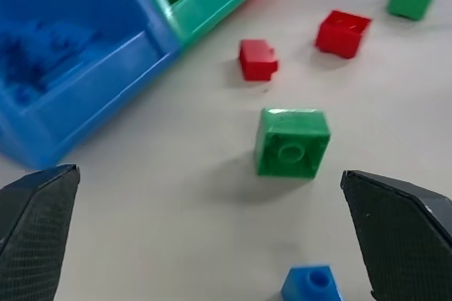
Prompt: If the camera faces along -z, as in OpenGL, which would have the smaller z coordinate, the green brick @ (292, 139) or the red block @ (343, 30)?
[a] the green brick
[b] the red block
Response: [b]

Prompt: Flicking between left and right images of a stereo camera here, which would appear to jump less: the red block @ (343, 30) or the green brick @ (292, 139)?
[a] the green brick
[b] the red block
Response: [b]

